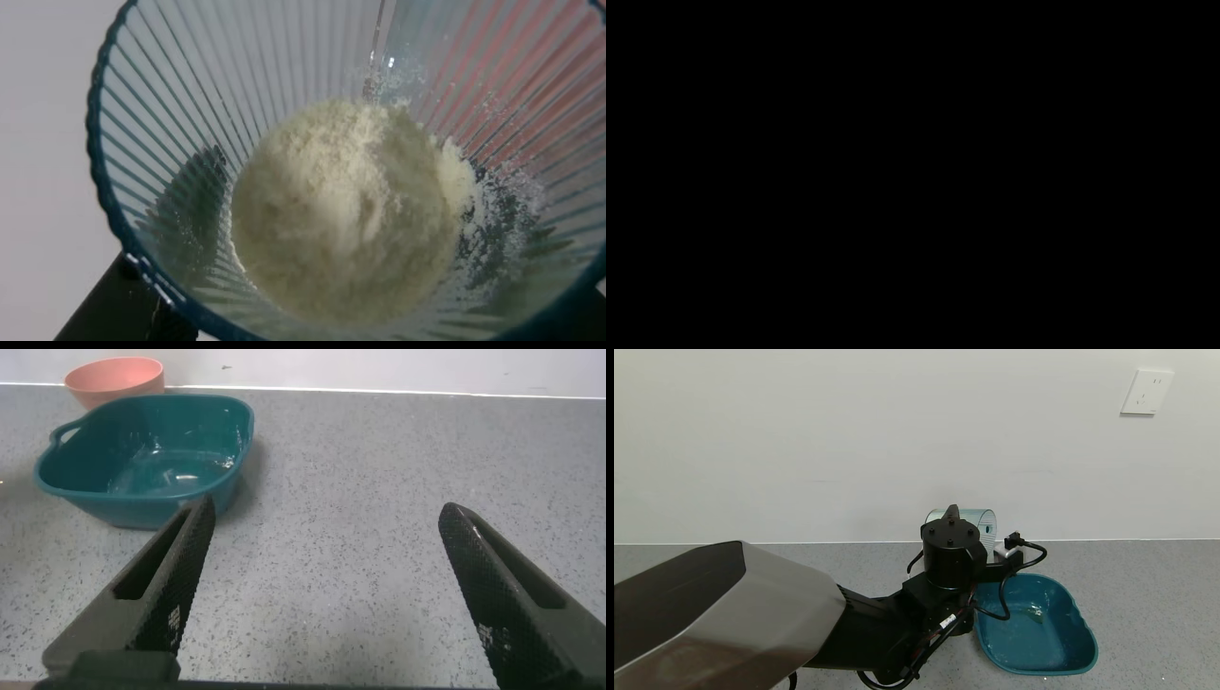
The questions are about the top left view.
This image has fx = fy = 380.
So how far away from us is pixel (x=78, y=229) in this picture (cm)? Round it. 33
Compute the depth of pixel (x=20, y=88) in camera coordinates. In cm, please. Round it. 37
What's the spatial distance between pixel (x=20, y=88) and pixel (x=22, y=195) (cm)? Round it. 11
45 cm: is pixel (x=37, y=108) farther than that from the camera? No
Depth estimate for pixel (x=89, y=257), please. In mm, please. 326
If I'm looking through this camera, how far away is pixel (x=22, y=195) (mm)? 348
